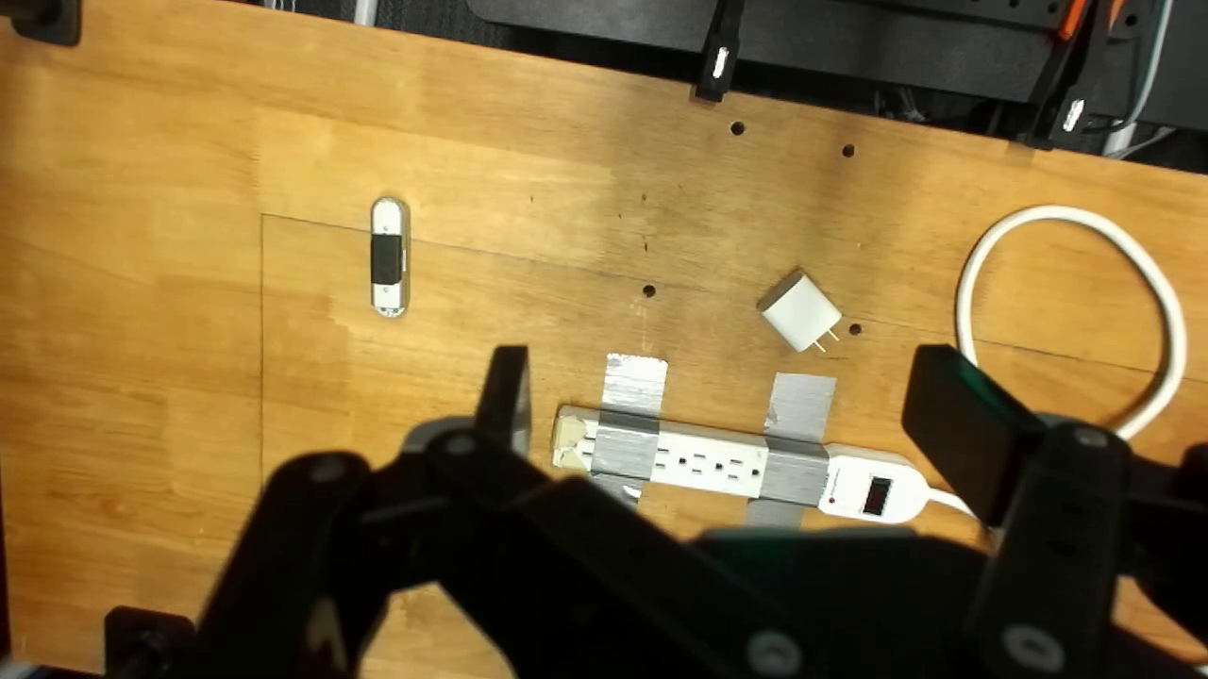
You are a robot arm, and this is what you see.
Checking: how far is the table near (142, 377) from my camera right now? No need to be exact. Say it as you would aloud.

Five hundred eighty-one millimetres

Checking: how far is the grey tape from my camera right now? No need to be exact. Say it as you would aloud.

Five hundred thirty-one millimetres

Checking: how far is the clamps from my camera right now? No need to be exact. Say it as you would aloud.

Four hundred seventy-one millimetres

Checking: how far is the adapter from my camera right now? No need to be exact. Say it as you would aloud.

Five hundred five millimetres

